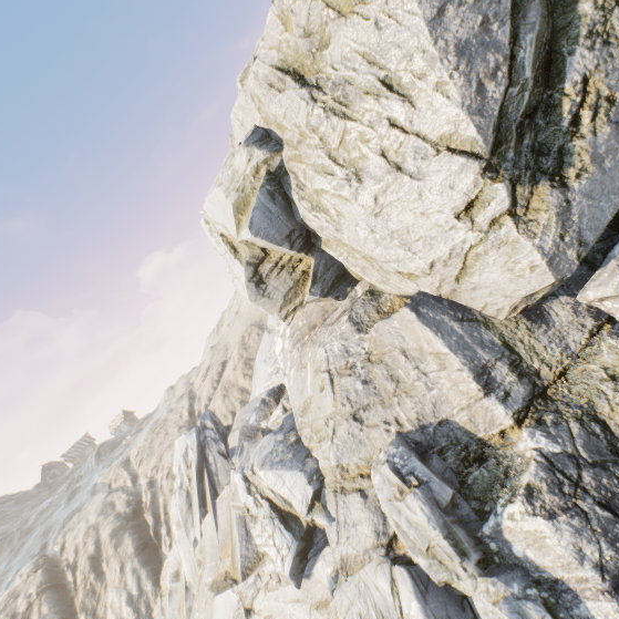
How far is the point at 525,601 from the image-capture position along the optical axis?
31.3ft

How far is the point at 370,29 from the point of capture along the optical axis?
10.5 m

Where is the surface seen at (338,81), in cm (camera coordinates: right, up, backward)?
(96, 776, -1181)

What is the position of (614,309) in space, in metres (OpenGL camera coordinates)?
(9.00, 0.02, -10.64)

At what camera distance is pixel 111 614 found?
82.3 feet

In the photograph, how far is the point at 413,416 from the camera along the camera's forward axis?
43.6ft

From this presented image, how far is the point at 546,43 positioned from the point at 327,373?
530 inches

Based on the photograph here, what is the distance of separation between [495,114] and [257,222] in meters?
9.69

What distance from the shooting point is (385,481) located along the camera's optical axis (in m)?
11.9

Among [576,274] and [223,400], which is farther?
[223,400]

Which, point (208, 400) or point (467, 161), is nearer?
point (467, 161)

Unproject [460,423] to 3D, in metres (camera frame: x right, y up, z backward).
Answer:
(5.06, -3.83, -12.16)

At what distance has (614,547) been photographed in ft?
29.8

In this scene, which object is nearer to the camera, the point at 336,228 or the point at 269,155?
the point at 336,228

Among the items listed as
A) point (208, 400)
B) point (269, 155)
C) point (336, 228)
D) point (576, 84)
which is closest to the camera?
point (576, 84)

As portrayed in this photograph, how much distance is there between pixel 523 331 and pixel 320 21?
40.9ft

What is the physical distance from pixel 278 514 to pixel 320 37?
18.8 metres

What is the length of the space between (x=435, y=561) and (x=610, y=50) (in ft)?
50.4

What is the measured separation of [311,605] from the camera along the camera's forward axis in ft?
46.9

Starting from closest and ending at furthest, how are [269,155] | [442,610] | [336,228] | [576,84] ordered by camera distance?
[576,84] < [442,610] < [336,228] < [269,155]

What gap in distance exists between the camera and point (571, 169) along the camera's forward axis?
32.7ft

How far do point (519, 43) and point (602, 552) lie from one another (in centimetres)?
1337

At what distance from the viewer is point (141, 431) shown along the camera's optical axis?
56.4 m
